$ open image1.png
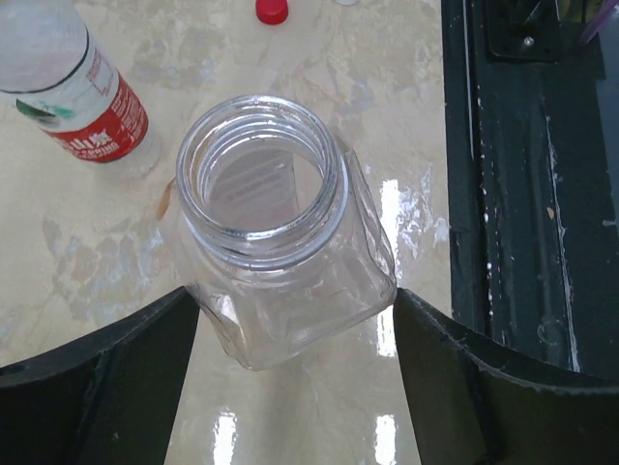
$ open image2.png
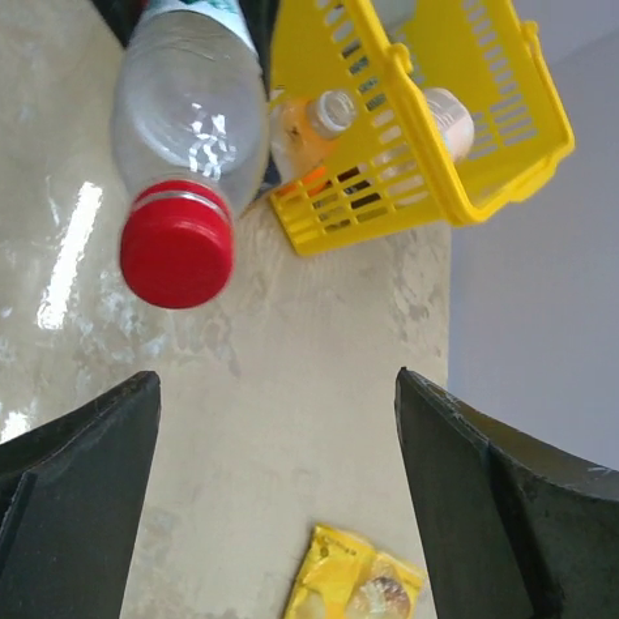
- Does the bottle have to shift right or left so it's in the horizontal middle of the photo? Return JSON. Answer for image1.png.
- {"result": "right"}
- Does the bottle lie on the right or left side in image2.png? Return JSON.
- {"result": "left"}
